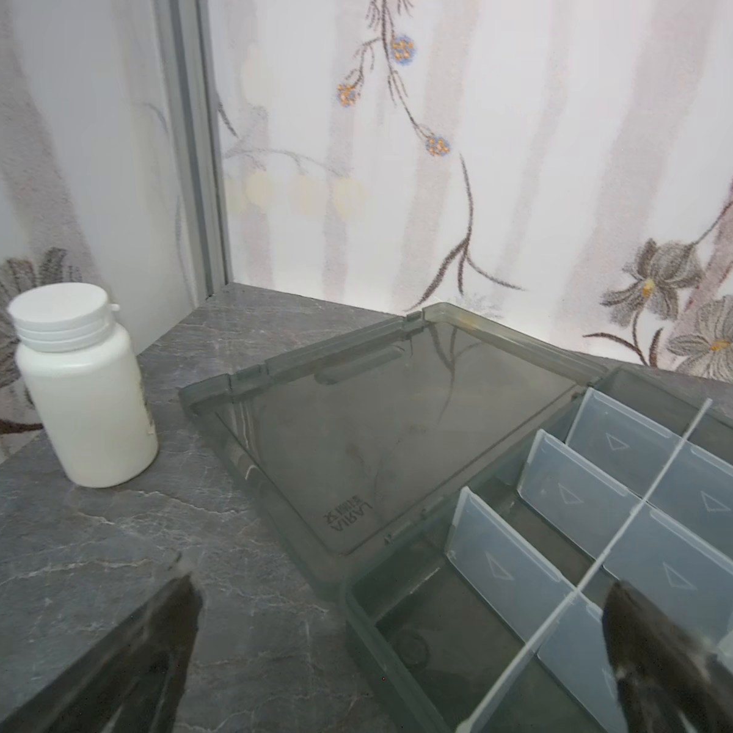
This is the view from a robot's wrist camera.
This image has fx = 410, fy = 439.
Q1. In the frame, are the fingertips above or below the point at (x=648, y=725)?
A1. above

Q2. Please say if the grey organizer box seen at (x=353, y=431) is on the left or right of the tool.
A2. left

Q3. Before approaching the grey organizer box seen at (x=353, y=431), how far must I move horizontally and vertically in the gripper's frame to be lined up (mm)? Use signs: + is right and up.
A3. [-29, -92]

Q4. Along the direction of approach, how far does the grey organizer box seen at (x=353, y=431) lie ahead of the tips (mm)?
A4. 189

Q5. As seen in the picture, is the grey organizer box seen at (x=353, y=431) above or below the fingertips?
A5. above

